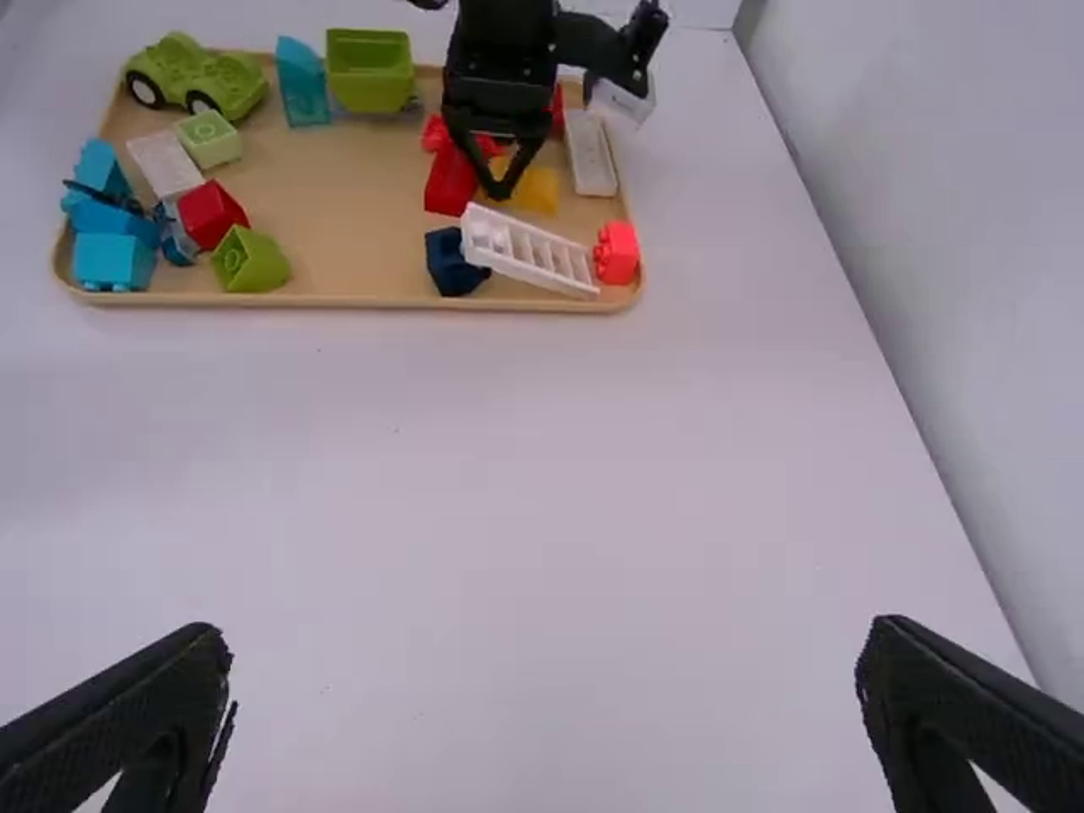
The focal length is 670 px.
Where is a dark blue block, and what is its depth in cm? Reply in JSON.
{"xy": [458, 278], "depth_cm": 42.8}
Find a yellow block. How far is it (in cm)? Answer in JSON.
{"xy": [536, 190], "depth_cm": 49.2}
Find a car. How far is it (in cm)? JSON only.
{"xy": [175, 71], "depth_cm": 49.4}
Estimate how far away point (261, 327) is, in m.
0.41
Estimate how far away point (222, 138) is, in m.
0.46
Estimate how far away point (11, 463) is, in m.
0.34
